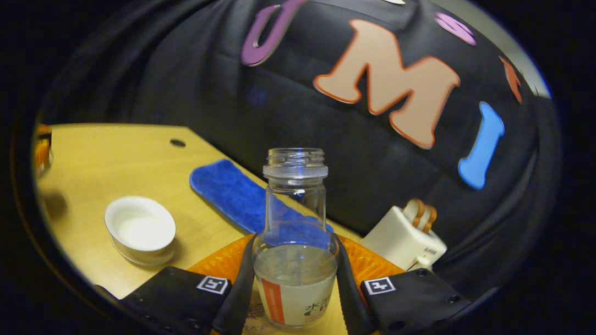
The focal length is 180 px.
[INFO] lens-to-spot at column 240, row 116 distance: 50.8 cm
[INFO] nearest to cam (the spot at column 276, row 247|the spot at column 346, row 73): The spot at column 276, row 247
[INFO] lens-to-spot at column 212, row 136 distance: 55.6 cm
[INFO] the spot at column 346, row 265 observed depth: 9.0 cm
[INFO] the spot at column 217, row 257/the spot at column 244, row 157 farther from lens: The spot at column 244, row 157
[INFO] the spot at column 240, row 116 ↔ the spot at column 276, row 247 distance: 50.0 cm
